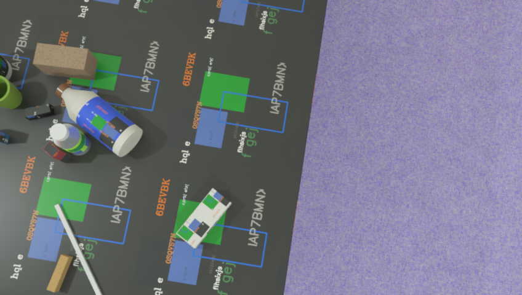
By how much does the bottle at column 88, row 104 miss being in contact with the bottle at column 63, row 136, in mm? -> 7 mm
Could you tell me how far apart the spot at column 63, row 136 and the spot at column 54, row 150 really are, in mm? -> 58 mm
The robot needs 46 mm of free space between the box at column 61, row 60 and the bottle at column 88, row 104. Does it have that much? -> No
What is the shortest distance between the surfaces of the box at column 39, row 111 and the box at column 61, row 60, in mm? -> 65 mm
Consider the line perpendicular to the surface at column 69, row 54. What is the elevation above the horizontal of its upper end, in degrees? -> 90°
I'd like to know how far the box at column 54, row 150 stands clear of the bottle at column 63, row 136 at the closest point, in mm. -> 5 mm
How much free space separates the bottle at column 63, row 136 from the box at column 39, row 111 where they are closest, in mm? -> 58 mm
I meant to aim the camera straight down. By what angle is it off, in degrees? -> 11°
